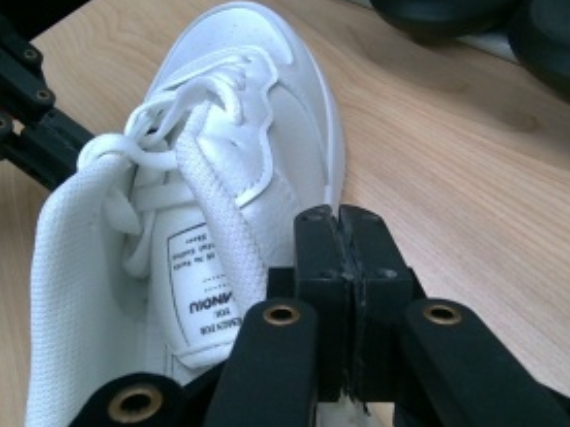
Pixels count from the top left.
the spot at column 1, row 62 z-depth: 19cm.
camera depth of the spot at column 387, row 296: 8cm.
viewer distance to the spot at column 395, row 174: 21cm.
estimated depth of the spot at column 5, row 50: 19cm.
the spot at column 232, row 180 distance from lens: 13cm.
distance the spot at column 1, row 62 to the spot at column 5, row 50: 1cm.
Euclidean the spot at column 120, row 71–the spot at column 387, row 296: 33cm.
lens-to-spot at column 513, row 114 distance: 21cm.
